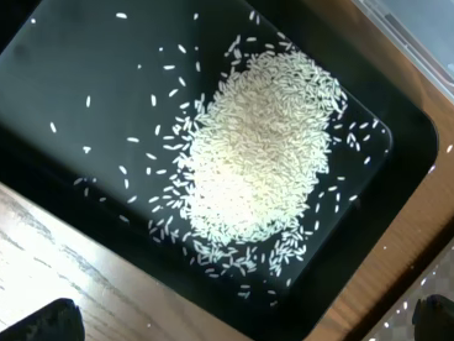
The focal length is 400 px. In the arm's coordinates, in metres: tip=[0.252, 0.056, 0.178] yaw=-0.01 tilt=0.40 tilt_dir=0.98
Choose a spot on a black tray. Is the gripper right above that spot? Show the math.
Black tray: pixel (38, 50)
Spot straight below the gripper: (182, 192)
Error right in the image: about -0.087 m
Error up in the image: about 0.091 m
Image right, in the arm's axes = (cos(yaw), sin(yaw)) = (cos(-0.01), sin(-0.01)) = (1.000, -0.010)
Image up, in the arm's axes = (-sin(yaw), cos(yaw)) = (0.010, 1.000)
Move = error right * image right + error up * image up = -0.087 * (1.000, -0.010) + 0.091 * (0.010, 1.000) = (-0.086, 0.092) m
New position = tip + move = (0.252, 0.056) + (-0.086, 0.092) = (0.166, 0.148) m
Distance to move = sqrt((-0.086)^2 + 0.092^2) = 0.126 m
Lined up (within 0.02 m)? 0.126 >= 0.02, so no
